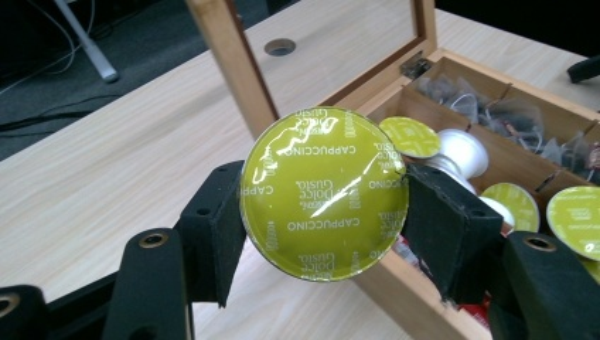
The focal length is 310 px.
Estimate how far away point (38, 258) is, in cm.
29.4
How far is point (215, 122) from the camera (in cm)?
39.0
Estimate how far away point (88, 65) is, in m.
1.712
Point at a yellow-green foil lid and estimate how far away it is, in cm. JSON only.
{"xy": [323, 199], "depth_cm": 8.2}
